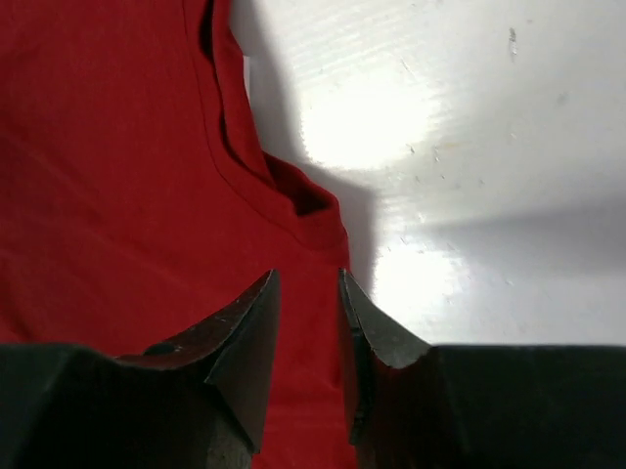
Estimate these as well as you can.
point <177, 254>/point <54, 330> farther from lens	point <54, 330>
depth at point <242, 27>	204 millimetres
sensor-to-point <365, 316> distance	97 millimetres
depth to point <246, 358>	85 millimetres
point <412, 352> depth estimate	74 millimetres
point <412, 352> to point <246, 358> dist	36 millimetres
